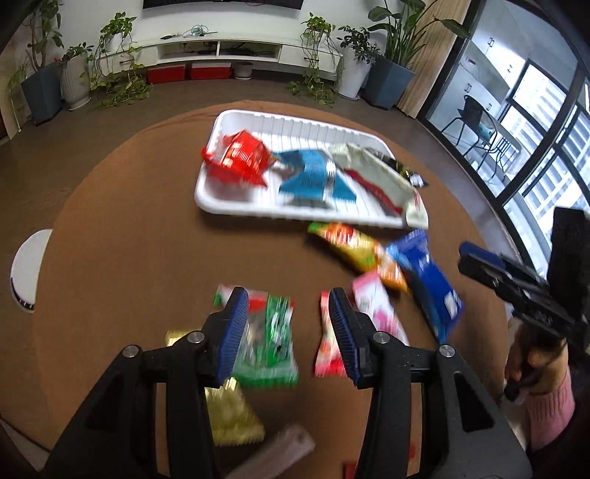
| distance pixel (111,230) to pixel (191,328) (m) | 0.14 |
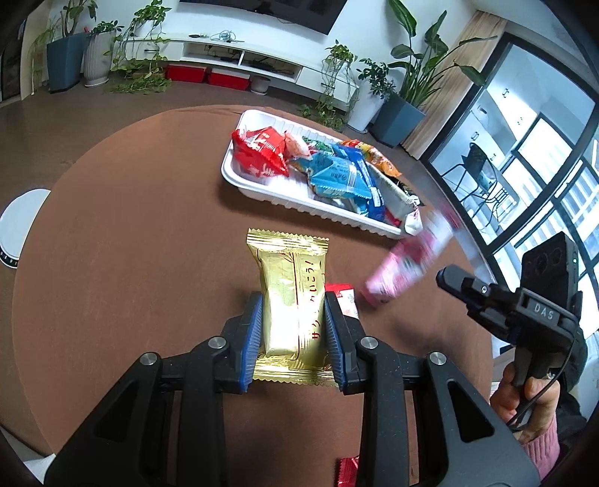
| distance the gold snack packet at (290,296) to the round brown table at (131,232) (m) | 0.18 |
